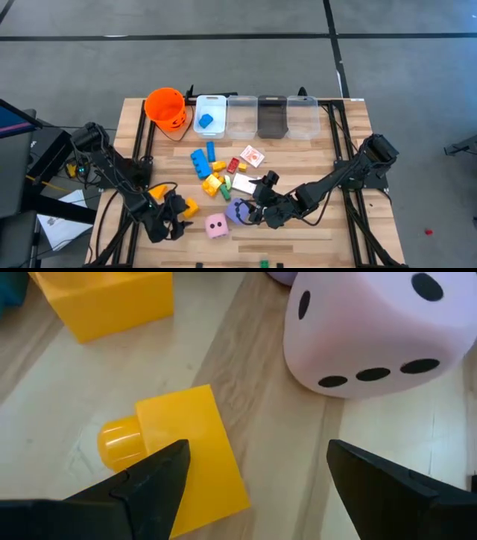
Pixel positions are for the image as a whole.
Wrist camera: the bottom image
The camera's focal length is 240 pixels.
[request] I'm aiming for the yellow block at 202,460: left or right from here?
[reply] left
